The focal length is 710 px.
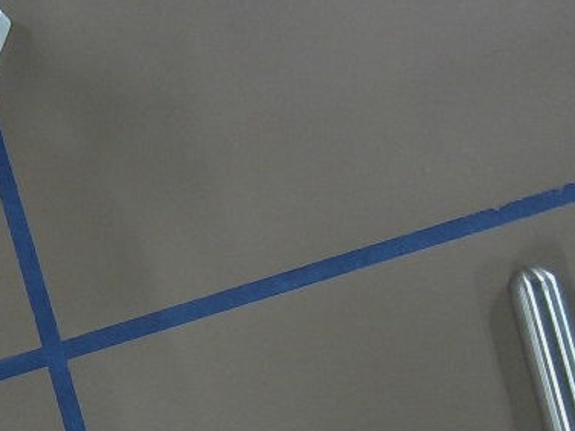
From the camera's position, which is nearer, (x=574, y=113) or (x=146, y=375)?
(x=146, y=375)

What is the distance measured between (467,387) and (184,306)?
0.479ft

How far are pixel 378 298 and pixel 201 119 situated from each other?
0.128 m

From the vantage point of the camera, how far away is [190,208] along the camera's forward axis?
36.0 centimetres

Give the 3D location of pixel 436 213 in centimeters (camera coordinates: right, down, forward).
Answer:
(7.5, -0.1, 36.4)

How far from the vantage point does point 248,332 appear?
0.353 metres

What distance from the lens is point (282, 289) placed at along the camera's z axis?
35.7 cm

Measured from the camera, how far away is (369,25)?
1.230 feet

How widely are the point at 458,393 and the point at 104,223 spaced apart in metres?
0.196

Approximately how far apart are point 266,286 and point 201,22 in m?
0.141

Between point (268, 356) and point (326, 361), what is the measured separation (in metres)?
0.029

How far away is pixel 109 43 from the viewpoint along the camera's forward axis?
36.9cm

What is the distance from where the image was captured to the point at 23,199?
357 millimetres

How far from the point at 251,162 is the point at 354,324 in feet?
0.317

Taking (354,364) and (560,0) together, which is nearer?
(354,364)

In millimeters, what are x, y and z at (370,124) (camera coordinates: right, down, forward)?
(42, -46, 368)

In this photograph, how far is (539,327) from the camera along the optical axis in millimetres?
353

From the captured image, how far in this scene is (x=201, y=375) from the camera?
1.145ft

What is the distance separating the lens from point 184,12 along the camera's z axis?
372 mm

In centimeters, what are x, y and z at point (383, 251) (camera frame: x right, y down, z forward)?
(4.8, 1.8, 36.1)
